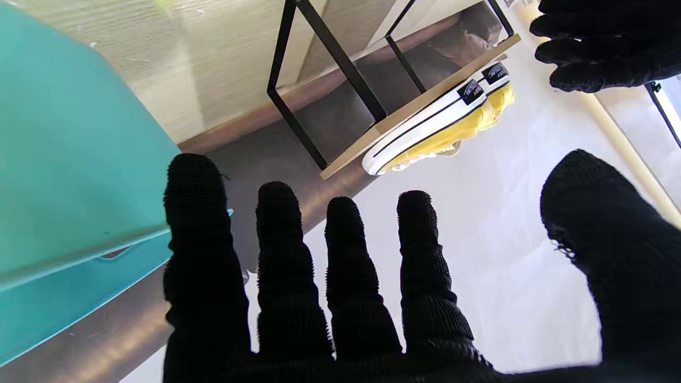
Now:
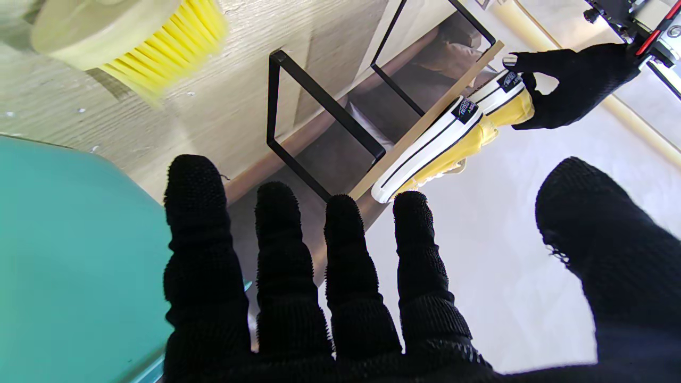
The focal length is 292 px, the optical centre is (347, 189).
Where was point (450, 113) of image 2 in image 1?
[456, 91]
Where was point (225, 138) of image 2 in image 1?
[226, 73]
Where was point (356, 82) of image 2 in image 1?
[367, 50]
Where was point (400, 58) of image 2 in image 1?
[416, 37]
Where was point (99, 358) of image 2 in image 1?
[77, 222]
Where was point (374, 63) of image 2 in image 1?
[390, 34]
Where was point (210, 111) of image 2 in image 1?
[217, 39]
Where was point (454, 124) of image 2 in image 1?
[456, 103]
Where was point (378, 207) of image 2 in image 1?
[367, 178]
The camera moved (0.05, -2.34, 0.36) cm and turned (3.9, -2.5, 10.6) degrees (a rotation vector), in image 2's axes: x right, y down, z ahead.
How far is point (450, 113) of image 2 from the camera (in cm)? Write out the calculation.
In image 1: (456, 91)
Lens distortion: small
Without the rotation = (456, 91) rotated by (-3.9, 2.5, -10.6) degrees = (450, 92)
Parallax in y = 92 − 113 = -21 px
Pixels from centre = 92 − 189 = -97 px
Depth = (focal length × move down − pixels from centre × move ahead) ÷ parallax = (292 × (-2.34) − (-97) × 0.36) ÷ (-21) = (-683.28 − (-34.92)) ÷ (-21) = -648.36 ÷ (-21) = 30.9 cm
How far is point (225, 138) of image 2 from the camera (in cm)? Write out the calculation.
In image 1: (226, 73)
Lens distortion: small
Without the rotation = (226, 73) rotated by (-3.9, 2.5, -10.6) degrees = (226, 119)
Parallax in y = 119 − 138 = -19 px
Pixels from centre = 119 − 189 = -70 px
Depth = (focal length × move down − pixels from centre × move ahead) ÷ parallax = (292 × (-2.34) − (-70) × 0.36) ÷ (-19) = (-683.28 − (-25.2)) ÷ (-19) = -658.08 ÷ (-19) = 34.6 cm
